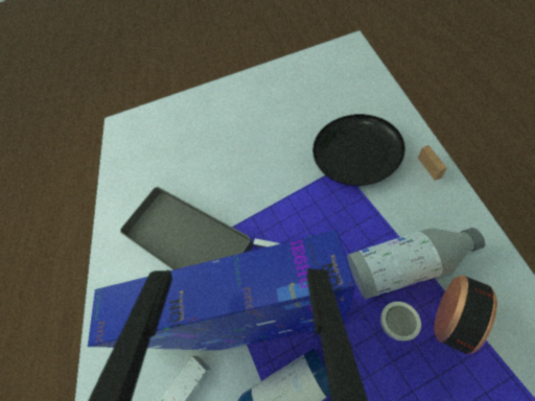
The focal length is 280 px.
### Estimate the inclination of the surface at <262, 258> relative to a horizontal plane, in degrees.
0

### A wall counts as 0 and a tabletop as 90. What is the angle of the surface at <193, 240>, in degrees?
90

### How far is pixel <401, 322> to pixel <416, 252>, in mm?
100

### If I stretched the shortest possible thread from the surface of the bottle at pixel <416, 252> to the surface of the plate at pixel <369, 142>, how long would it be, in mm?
105

